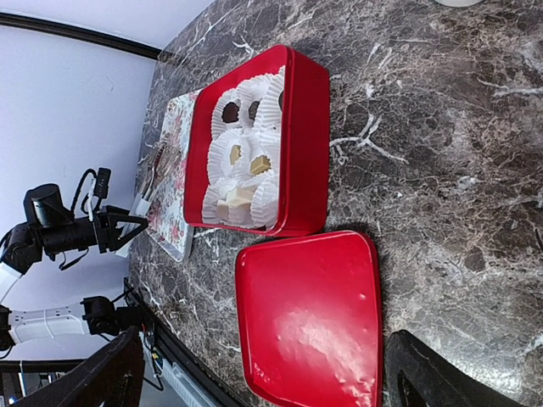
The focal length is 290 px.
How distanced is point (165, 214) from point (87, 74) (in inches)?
21.22

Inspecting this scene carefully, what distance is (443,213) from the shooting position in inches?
7.23

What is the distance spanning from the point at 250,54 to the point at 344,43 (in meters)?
0.17

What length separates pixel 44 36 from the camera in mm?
593

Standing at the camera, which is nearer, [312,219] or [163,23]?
[312,219]

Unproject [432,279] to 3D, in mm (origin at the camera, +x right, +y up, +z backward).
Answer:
(124, -55, -184)

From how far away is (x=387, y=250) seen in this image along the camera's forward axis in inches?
8.53

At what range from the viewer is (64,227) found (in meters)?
0.43

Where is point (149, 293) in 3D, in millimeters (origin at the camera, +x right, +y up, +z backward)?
(-266, -210, -623)

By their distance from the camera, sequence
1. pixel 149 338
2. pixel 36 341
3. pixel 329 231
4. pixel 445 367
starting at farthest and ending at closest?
pixel 36 341 > pixel 149 338 > pixel 329 231 > pixel 445 367

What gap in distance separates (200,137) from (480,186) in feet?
1.11

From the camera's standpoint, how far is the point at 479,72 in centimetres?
16.1

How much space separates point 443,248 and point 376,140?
4.17 inches

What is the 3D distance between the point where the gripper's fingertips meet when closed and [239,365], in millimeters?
302

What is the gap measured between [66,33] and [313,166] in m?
0.86

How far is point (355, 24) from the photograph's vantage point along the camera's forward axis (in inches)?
9.93

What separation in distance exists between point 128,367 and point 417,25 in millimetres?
305

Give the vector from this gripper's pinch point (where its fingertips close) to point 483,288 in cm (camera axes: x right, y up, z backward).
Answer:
(15.0, -0.6, -6.0)

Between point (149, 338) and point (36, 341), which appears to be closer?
point (149, 338)

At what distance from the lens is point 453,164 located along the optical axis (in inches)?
7.06

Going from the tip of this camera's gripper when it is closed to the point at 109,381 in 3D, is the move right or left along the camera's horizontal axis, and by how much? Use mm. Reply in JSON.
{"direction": "left", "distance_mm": 47}

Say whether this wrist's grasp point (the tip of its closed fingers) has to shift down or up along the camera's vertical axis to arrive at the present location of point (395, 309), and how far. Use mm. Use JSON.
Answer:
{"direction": "down", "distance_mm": 31}

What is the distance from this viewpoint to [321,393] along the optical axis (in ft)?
0.79

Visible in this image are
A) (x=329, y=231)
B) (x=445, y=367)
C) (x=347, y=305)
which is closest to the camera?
(x=445, y=367)

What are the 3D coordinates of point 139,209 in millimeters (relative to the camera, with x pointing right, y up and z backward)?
(-239, -10, -527)

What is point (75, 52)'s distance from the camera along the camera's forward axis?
26.21 inches

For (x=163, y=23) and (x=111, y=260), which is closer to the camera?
(x=163, y=23)
